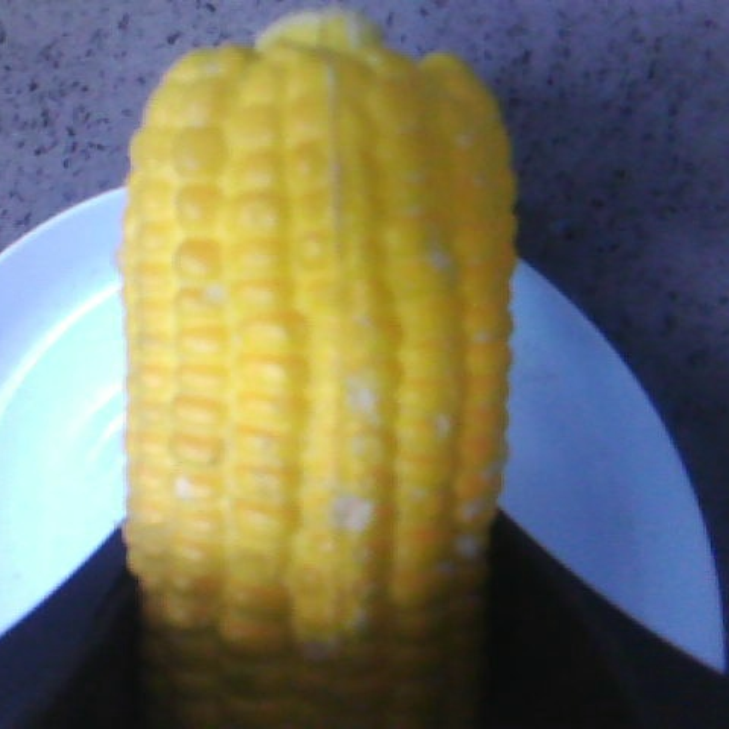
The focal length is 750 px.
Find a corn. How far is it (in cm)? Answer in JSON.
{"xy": [319, 257], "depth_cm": 7.8}
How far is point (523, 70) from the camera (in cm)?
16.2
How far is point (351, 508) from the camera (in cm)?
7.7
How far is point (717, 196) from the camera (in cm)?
15.5
